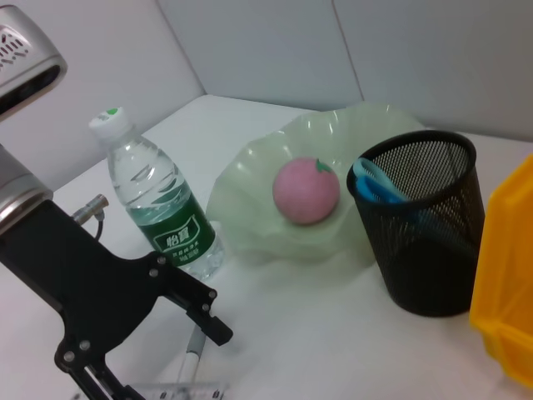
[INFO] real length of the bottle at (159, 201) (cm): 17.9
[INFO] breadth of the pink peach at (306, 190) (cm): 6.3
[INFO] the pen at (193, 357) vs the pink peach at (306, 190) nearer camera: pen
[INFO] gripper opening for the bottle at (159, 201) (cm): 5.9
